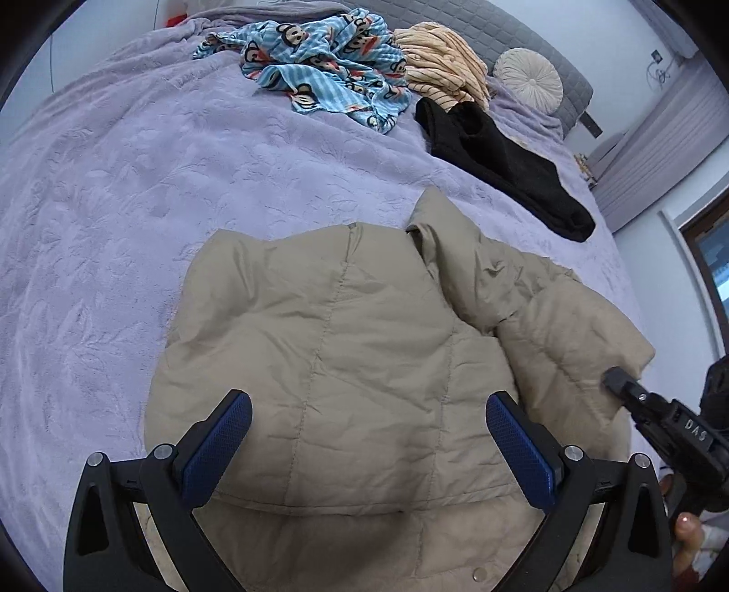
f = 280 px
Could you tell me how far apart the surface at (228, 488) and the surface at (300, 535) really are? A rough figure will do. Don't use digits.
Five centimetres.
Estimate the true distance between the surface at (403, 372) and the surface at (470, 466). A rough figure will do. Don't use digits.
Nine centimetres.
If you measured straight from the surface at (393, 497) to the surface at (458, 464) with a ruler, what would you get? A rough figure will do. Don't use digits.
Five centimetres.
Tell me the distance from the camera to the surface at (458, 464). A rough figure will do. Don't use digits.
Seventeen centimetres.
